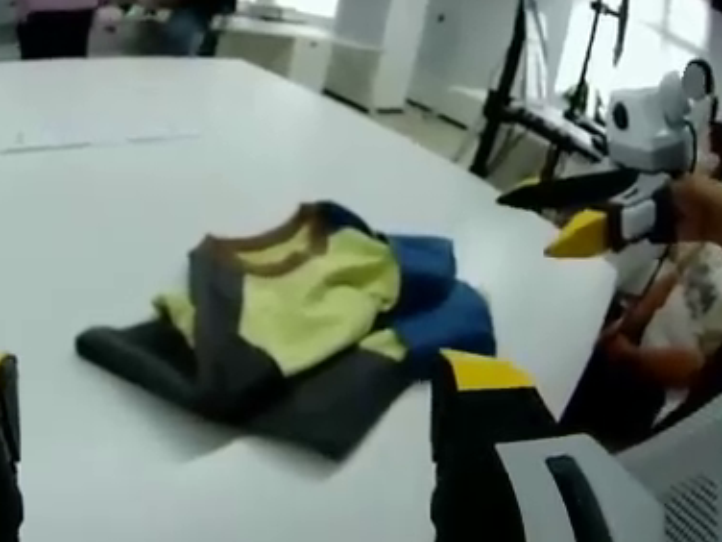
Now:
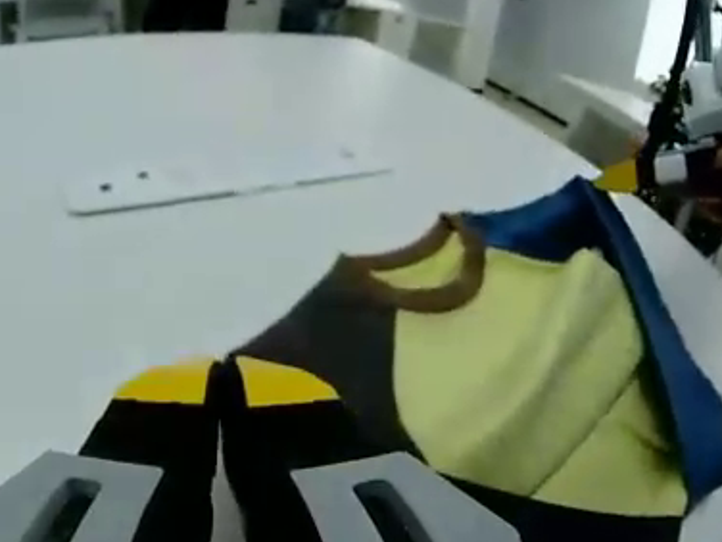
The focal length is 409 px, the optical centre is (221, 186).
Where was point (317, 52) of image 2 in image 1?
[194, 71]
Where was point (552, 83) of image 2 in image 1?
[471, 100]
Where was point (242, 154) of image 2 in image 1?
[103, 129]
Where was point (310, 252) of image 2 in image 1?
[121, 169]
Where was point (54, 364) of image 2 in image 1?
out of view
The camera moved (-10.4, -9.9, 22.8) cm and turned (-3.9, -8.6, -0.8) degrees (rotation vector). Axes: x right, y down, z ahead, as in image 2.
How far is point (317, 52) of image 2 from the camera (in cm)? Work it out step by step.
Match in image 1: (194, 71)
Lens distortion: too large to triangulate
Depth ≈ 76.9 cm
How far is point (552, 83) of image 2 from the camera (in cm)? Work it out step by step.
Match in image 1: (471, 100)
Lens distortion: too large to triangulate
Depth ≈ 328.3 cm
